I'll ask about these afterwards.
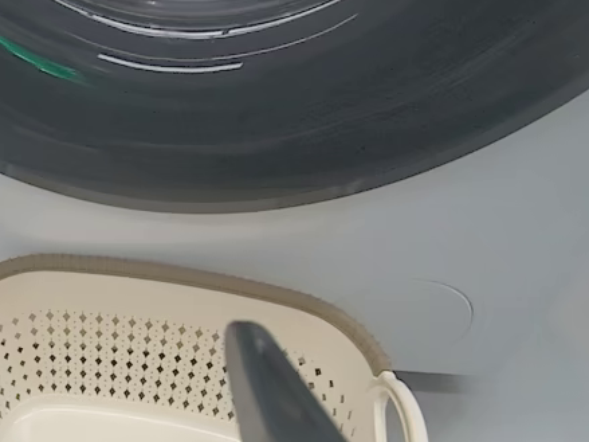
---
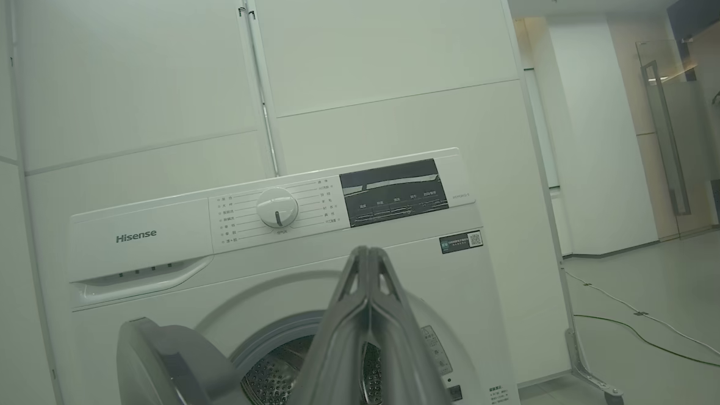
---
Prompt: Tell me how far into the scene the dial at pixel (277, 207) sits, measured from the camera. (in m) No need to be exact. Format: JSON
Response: {"result_m": 0.36}

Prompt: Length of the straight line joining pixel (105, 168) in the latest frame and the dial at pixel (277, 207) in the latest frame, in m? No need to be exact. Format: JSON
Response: {"result_m": 0.77}

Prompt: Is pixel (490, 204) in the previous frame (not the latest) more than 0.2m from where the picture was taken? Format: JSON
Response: {"result": true}

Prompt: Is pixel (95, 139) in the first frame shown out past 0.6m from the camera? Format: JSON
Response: {"result": false}

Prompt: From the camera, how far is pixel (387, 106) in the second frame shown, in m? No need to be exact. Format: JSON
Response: {"result_m": 0.93}

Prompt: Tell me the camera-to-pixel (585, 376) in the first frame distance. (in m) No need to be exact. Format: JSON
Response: {"result_m": 0.70}

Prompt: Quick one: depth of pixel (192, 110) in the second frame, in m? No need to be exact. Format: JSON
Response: {"result_m": 0.86}

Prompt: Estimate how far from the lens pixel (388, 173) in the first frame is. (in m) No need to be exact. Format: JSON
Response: {"result_m": 0.34}

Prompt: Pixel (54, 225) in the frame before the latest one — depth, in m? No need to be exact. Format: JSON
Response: {"result_m": 0.39}

